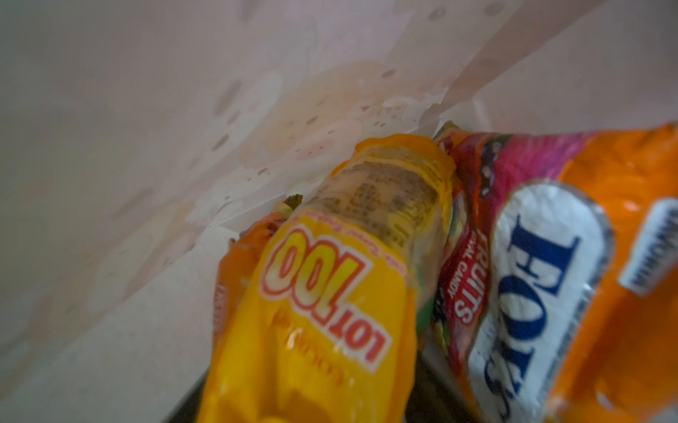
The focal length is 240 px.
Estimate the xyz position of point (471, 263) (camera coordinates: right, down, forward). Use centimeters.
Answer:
(7.2, 2.7, 13.6)

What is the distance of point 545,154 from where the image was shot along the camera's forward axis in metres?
0.088

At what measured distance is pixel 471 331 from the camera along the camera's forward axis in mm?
134

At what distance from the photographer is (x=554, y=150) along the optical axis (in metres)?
0.086

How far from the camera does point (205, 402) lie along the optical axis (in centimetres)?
6.0

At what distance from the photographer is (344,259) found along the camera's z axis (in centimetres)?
7.0

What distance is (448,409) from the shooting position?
6.2cm

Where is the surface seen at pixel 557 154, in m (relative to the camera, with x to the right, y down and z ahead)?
(0.072, -0.018, 0.085)

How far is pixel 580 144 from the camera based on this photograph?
0.081 metres

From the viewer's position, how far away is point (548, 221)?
0.284ft

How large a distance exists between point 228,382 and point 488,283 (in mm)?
123

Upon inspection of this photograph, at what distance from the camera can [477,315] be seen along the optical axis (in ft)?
0.434

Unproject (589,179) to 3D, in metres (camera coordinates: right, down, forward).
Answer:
(0.074, -0.009, 0.077)
